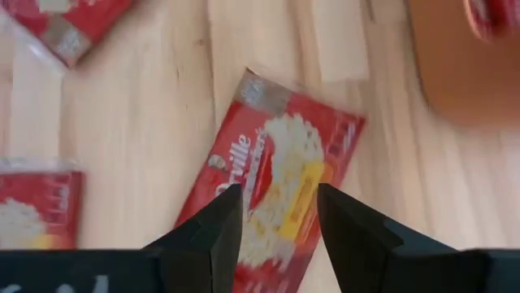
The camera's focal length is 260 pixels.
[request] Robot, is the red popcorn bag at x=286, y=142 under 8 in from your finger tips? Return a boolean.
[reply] True
